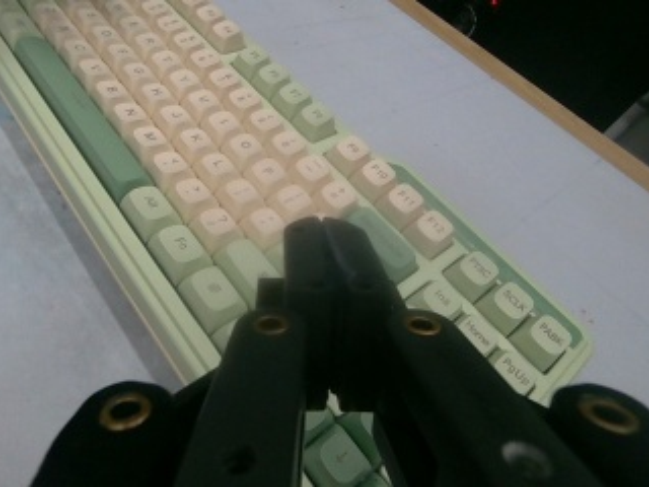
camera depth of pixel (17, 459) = 13.1 cm
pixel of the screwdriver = not in frame
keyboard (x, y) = (163, 112)
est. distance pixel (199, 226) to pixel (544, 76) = 179.2 cm
